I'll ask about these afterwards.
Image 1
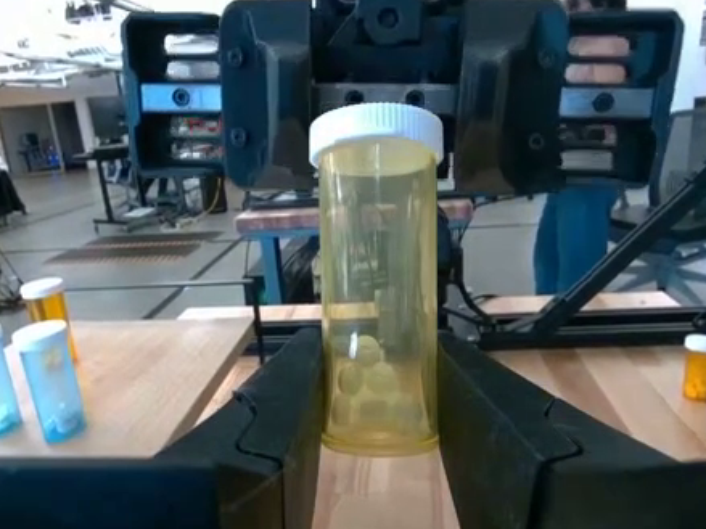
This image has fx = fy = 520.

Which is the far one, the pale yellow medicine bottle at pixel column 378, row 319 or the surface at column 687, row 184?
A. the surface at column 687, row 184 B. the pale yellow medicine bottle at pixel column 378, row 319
A.

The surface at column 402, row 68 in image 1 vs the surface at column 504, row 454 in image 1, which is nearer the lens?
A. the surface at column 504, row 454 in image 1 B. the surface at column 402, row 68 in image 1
A.

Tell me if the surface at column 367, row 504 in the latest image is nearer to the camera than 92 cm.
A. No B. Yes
B.

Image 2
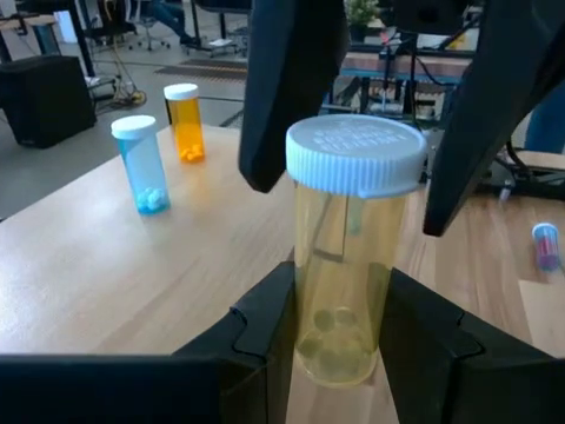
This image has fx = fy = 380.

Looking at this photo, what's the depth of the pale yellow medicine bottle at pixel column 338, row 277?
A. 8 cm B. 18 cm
A.

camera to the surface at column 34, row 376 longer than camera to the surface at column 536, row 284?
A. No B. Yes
A.

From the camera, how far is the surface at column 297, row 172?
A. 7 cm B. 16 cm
A.

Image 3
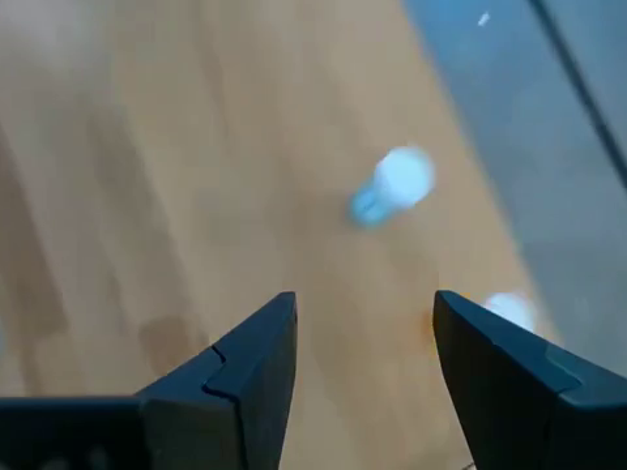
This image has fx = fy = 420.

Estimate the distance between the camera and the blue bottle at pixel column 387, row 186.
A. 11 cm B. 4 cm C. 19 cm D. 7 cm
C.

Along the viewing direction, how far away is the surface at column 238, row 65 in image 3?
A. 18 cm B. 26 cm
B.

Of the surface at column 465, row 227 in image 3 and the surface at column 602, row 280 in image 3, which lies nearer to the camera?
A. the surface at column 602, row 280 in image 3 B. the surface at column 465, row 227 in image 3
B.

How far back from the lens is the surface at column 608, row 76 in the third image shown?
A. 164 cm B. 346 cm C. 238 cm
A.

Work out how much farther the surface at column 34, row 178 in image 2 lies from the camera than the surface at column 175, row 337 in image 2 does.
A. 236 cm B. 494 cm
A.

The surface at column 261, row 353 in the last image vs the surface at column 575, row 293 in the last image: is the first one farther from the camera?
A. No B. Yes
A.

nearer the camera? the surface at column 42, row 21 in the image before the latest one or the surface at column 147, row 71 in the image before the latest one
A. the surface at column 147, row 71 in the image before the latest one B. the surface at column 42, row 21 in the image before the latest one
B.

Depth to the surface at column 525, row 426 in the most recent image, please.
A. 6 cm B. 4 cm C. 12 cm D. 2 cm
A.

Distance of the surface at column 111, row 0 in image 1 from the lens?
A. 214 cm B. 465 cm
B.

